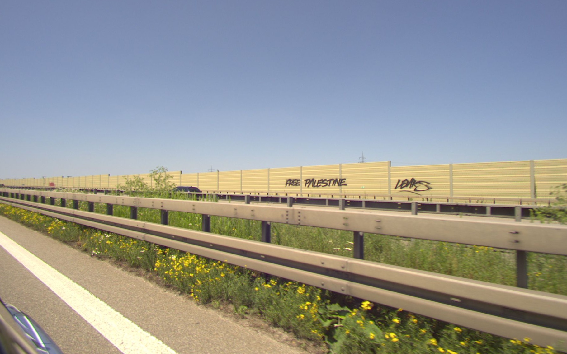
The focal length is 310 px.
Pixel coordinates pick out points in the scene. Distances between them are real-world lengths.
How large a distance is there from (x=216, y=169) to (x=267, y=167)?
10.00 metres

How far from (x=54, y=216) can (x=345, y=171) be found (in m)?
25.3

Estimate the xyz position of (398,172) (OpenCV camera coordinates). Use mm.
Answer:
(10053, -416, 27404)

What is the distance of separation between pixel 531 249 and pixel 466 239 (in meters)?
0.38

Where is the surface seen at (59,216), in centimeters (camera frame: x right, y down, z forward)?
(-636, 107, 875)

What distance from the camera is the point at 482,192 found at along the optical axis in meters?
23.3

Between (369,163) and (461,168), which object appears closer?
(461,168)

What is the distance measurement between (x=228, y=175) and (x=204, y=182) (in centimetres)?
573

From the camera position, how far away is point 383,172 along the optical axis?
28260 millimetres

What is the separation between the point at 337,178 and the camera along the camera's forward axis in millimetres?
31308

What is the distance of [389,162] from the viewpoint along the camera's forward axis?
2804cm

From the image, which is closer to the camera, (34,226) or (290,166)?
(34,226)

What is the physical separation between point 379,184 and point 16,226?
2538 cm

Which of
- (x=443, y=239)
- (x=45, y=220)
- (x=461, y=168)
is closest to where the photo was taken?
(x=443, y=239)

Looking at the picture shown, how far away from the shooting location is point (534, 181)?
21.3m

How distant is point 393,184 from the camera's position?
27.6 m

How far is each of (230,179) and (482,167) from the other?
2919 cm

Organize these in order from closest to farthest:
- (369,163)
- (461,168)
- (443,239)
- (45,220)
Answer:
(443,239) < (45,220) < (461,168) < (369,163)

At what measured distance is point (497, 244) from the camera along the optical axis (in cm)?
223

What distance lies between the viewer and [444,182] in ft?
81.8

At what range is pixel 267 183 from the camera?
3769cm

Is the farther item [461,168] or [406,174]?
[406,174]

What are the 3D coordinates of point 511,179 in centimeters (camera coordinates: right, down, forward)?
(1613, 18, 2213)
